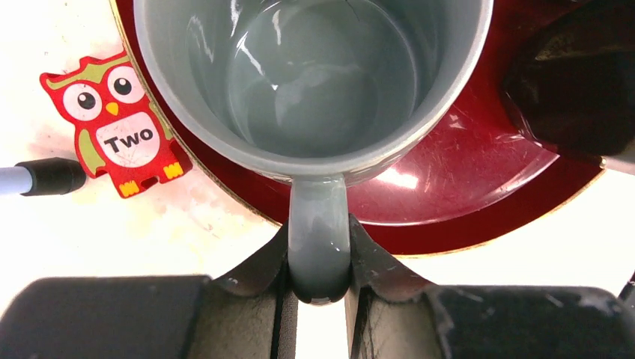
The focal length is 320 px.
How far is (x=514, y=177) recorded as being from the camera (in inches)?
8.23

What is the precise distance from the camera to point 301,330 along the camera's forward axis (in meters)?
0.222

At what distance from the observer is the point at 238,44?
0.437ft

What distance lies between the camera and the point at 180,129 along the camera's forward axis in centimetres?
15.8

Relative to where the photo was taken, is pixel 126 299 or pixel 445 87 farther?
pixel 445 87

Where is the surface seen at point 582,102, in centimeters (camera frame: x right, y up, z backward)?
(10.9, 3.2, -13.4)

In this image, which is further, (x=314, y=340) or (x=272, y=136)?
(x=314, y=340)

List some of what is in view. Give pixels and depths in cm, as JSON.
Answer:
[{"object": "red owl card", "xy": [116, 123], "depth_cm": 16.1}, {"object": "grey-green cup", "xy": [314, 75], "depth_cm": 13.6}]

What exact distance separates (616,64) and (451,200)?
109 millimetres

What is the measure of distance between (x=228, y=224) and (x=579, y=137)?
0.612 feet

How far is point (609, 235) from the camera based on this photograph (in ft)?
0.761

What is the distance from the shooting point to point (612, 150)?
0.422ft

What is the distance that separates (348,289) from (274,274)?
32 millimetres

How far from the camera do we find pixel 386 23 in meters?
0.125

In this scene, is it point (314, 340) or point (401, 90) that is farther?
point (314, 340)

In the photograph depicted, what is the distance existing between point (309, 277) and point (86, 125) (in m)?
0.143

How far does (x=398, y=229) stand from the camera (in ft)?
0.671

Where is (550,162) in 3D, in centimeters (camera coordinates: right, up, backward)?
(14.8, 1.1, -20.8)
